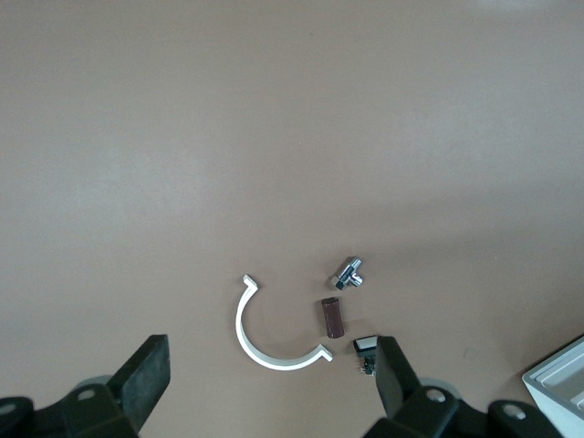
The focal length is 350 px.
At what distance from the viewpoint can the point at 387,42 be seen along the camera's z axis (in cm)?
57.0

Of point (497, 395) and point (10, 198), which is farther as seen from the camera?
point (497, 395)

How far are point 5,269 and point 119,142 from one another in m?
0.274

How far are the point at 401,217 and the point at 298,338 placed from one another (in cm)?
26.7

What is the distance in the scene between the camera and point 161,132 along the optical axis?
0.558 metres

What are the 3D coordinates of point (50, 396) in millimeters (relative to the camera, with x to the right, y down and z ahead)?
(-405, 288, 581)

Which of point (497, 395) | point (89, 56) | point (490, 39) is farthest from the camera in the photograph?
point (497, 395)

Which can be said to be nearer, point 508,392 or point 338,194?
point 338,194

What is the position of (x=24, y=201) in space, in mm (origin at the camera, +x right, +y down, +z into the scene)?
(-427, -34, 553)

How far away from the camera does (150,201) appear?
566 mm

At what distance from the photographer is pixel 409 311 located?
61.0cm

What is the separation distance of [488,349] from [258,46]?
0.650m

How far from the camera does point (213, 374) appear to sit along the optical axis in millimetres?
596

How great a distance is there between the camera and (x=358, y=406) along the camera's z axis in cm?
61.8

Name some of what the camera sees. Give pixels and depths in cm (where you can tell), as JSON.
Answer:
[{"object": "small metal fitting", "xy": [349, 274], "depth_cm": 57.7}, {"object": "white curved half-ring clip", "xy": [250, 349]}, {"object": "small dark brown block", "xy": [332, 318], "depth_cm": 57.6}]

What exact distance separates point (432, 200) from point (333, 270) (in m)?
0.205

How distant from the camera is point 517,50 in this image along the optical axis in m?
0.585

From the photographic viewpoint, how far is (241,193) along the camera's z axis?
0.574 metres
